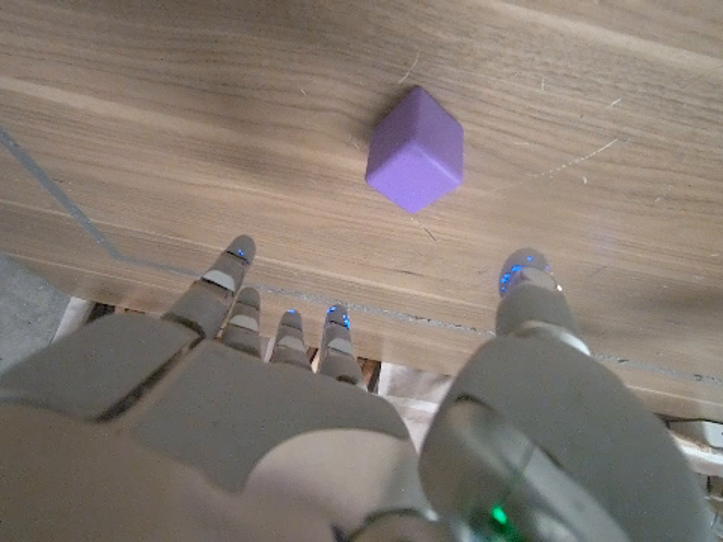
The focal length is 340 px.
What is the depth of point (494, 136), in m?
0.21
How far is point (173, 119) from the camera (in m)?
0.24
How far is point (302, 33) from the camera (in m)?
0.17
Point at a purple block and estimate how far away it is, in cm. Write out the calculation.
Location: (416, 148)
Edges: (380, 192), (454, 119)
Size in the image = sqrt((454 - 380)^2 + (192 - 119)^2) = 104 px
Real size: about 5.7 cm
Depth = focal length * real size / size in the image = 340 * 5.7 / 104 = 18.6 cm
